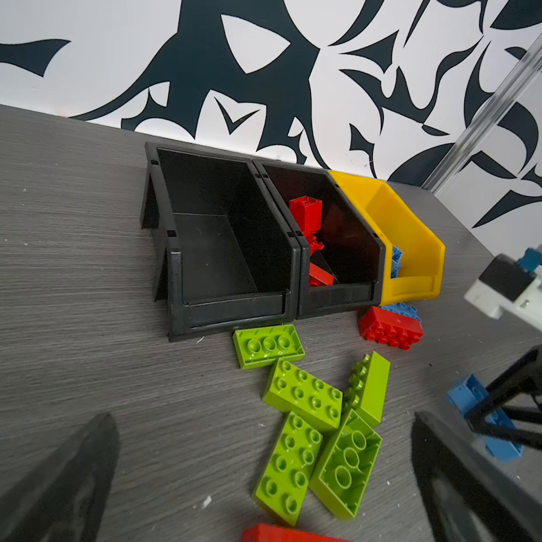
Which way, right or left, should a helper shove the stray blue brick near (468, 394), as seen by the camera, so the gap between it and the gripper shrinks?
Left.
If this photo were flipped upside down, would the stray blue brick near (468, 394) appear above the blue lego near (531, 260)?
Yes.
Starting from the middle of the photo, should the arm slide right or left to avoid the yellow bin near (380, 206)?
Left.
